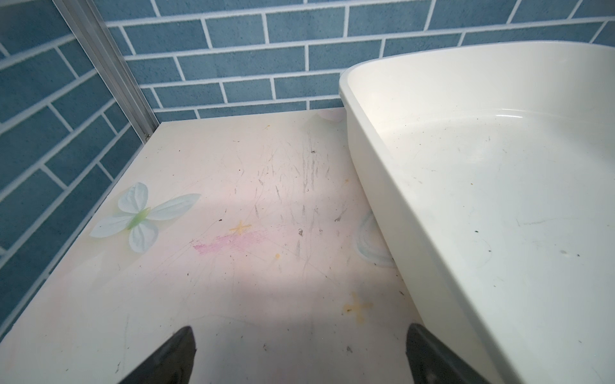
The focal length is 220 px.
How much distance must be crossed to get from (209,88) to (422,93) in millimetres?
343

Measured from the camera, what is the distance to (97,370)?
0.157 metres

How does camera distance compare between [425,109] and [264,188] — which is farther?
[425,109]

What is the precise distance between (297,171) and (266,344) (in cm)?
18.7

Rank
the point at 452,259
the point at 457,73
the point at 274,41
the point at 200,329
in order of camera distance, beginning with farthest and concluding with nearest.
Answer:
the point at 274,41 > the point at 457,73 > the point at 200,329 > the point at 452,259

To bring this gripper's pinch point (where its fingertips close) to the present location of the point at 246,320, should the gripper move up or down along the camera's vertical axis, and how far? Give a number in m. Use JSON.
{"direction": "down", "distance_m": 0.033}

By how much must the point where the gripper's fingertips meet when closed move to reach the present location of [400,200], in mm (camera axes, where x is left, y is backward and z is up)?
(-57, -26, 54)

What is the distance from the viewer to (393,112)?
303mm

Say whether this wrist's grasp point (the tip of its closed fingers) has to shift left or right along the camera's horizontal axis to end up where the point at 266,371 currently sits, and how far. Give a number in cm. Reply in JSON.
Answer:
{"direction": "left", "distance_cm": 2.2}

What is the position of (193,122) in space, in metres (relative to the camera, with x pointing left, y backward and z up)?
(0.188, -0.380, 0.141)

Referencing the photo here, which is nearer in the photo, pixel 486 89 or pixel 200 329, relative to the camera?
pixel 200 329

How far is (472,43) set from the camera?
14.00 inches

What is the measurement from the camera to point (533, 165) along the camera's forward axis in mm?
243

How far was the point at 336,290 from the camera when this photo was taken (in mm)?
183

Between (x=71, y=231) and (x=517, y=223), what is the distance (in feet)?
1.701

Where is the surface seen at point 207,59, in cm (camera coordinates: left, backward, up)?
(15.0, -35.0, 22.6)

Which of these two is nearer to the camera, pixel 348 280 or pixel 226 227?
pixel 348 280

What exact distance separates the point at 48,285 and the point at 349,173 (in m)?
0.327

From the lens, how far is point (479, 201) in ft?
0.711

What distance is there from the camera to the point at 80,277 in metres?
0.206

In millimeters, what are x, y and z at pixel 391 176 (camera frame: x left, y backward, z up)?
(-54, -127, 17)

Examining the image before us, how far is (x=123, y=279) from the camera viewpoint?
202mm

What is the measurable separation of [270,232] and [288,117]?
22.7 centimetres

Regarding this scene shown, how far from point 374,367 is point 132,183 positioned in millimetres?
337

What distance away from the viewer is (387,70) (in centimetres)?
27.1

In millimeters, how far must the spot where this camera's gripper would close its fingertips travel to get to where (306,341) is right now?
79

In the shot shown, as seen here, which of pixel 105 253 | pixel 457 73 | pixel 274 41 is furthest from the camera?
pixel 274 41
